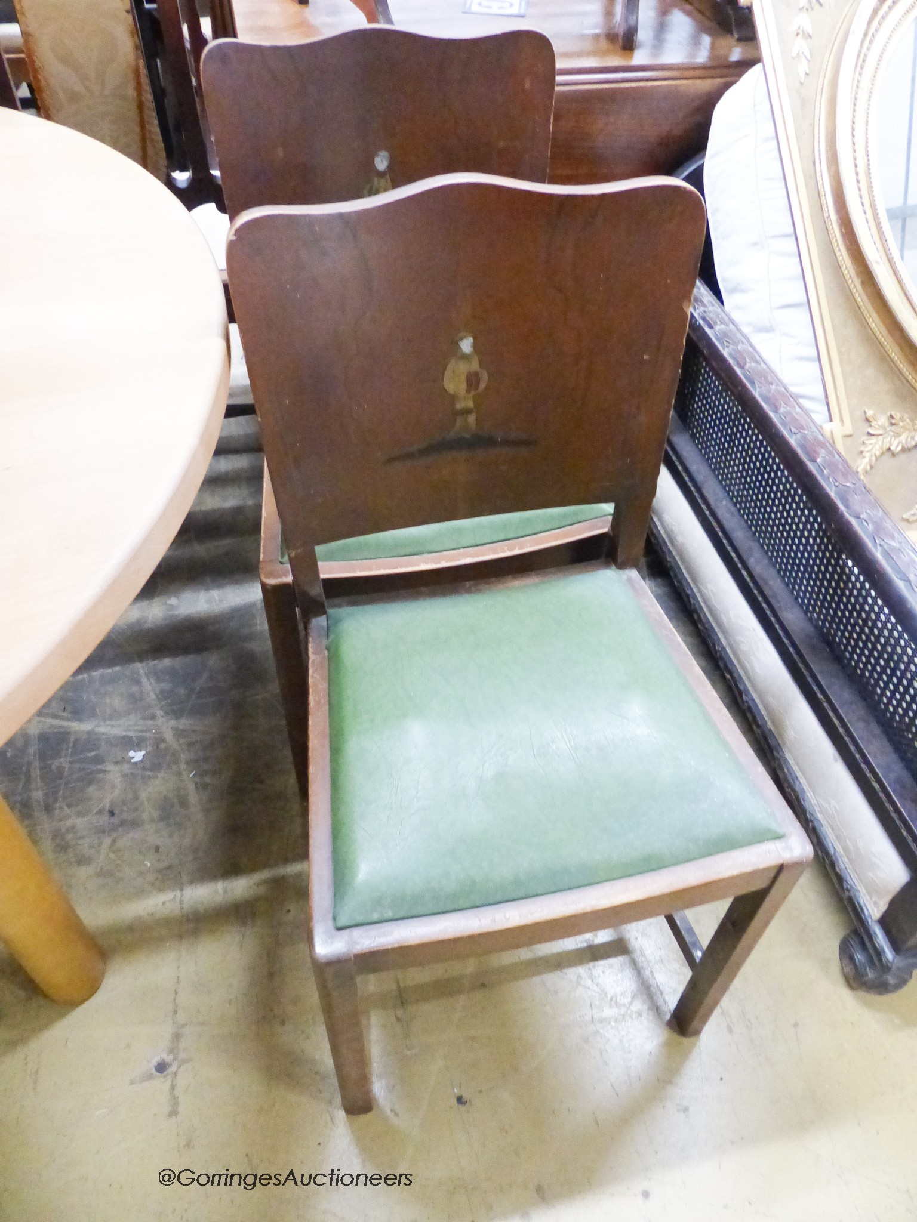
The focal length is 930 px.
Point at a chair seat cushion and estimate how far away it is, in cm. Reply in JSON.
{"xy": [519, 748], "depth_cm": 86.8}
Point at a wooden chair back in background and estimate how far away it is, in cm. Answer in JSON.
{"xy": [375, 111], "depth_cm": 107.3}
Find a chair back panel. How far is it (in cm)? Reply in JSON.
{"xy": [466, 351], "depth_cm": 85.1}
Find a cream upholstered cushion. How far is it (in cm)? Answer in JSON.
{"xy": [760, 240], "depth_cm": 133.5}
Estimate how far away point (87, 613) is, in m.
0.61
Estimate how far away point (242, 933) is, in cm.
119.9
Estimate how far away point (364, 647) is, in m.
0.95
